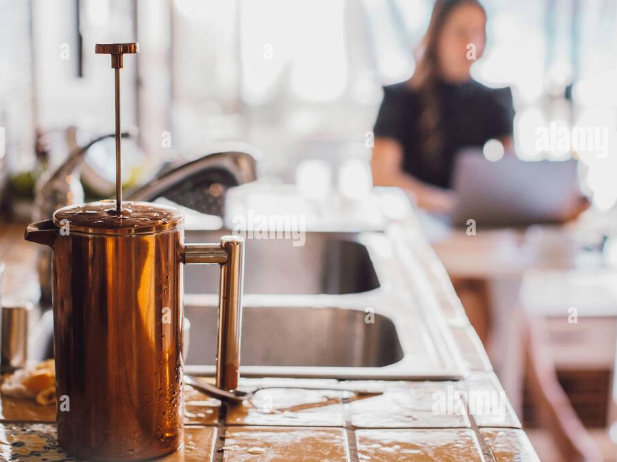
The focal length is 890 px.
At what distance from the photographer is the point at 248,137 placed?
189 inches

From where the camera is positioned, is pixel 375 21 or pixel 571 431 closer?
pixel 571 431

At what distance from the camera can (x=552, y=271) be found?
99.3 inches

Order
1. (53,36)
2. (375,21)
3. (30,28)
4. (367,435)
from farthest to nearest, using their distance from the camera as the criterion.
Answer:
(375,21)
(53,36)
(30,28)
(367,435)

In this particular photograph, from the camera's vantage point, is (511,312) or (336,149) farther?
(336,149)

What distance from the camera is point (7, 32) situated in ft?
7.30

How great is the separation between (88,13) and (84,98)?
47cm

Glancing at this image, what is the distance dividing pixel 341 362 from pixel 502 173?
1198mm

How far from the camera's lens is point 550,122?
179 inches

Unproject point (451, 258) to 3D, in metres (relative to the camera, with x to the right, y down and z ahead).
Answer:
(0.41, 0.08, 2.60)

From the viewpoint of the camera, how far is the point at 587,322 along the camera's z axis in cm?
331

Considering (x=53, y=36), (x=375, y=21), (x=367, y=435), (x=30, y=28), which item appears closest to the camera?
(x=367, y=435)

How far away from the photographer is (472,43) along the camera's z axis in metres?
3.13

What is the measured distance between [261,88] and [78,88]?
5.41ft

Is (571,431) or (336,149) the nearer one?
(571,431)

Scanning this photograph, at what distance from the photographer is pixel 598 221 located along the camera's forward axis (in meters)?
2.81

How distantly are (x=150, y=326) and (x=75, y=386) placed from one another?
105 mm

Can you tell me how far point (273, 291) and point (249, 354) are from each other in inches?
16.5

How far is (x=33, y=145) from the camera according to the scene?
99.7 inches

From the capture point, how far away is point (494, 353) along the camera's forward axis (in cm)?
311

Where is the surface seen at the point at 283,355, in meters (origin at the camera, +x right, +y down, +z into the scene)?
(-0.04, 0.22, 1.57)

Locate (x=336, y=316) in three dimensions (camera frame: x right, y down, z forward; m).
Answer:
(0.05, 0.15, 1.51)

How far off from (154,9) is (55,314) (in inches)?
153
